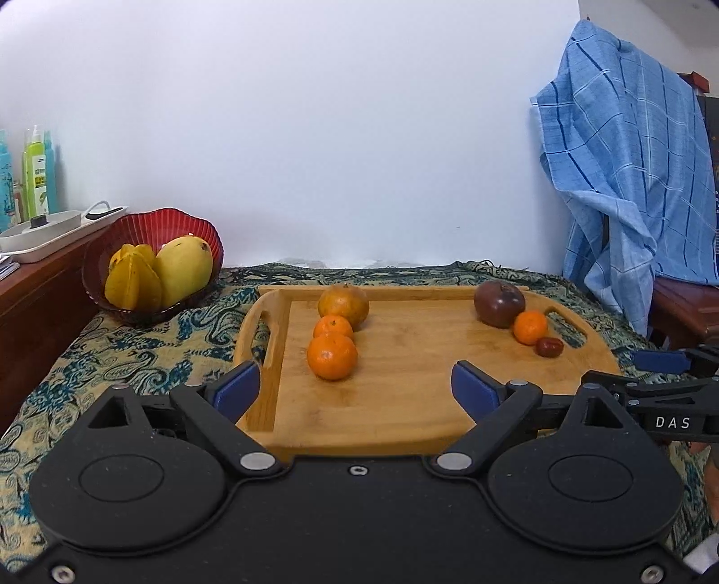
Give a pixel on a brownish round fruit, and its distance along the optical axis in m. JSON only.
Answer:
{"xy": [344, 304], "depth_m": 0.332}

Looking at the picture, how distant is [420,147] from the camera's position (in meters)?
0.611

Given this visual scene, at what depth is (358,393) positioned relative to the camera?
261 millimetres

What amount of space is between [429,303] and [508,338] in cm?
11.4

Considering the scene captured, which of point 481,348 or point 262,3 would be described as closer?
point 481,348

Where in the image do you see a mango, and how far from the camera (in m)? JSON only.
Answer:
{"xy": [183, 271], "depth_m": 0.369}

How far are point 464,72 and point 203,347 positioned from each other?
667mm

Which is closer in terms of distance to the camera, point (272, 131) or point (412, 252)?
point (272, 131)

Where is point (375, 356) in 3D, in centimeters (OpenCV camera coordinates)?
(1.8, 6.9, 31.2)

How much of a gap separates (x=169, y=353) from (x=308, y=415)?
17.0cm

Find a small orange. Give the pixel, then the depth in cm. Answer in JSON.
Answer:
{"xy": [333, 327], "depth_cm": 30.5}

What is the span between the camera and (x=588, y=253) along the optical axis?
664mm

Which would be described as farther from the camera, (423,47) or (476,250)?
(476,250)

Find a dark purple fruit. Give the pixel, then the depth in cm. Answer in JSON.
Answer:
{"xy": [499, 303], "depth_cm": 35.5}

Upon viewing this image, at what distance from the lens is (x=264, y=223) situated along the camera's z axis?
62.2 cm

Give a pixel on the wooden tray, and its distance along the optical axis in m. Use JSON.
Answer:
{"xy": [405, 404], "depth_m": 0.251}

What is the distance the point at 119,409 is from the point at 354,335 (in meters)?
0.275

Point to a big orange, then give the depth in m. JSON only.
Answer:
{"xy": [331, 356], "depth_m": 0.263}

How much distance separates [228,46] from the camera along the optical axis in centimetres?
48.2

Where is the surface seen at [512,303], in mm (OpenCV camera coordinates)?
(177, 22, 355)

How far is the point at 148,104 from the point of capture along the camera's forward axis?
0.495 m

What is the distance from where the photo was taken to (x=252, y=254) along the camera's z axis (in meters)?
0.639

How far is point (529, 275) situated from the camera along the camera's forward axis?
1.841 ft
